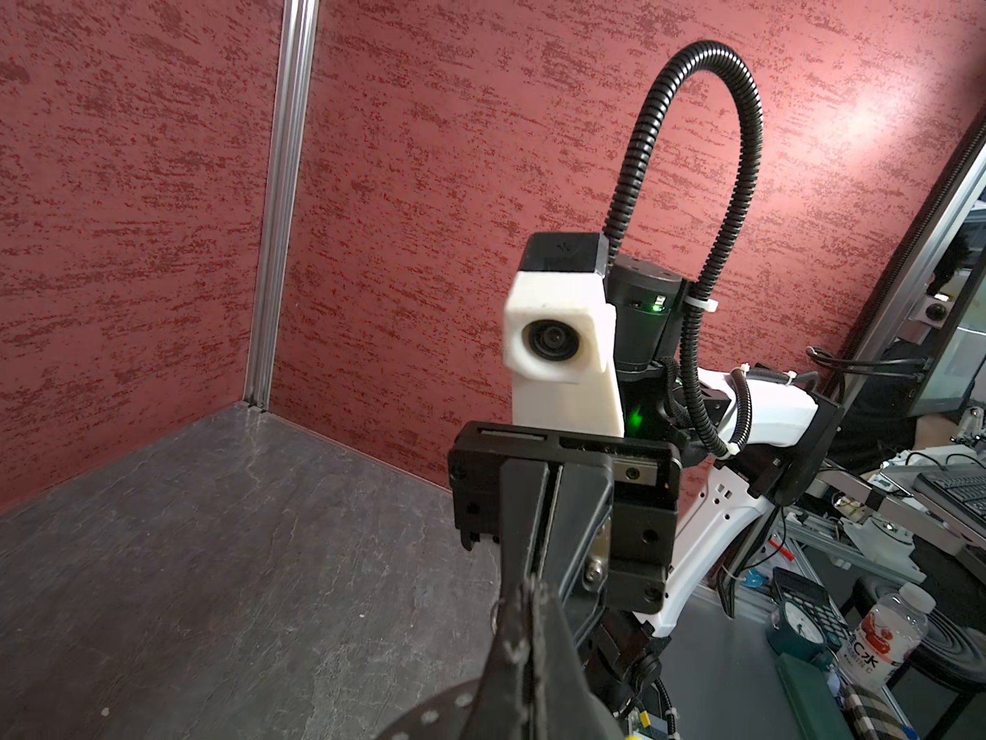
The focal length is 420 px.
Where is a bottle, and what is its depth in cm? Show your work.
Pixel: (890, 630)
Opposite edges: (850, 681), (923, 590)
Apparent size = √((923 − 850)² + (681 − 590)²) = 117 px
Physical size ≈ 18.1 cm
Distance from the camera = focal length × physical size ÷ apparent size = 420 × 18.1 ÷ 117 = 65.0 cm
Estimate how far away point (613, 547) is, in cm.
18.9
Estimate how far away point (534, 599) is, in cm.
8.6
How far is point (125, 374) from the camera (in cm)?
60.7
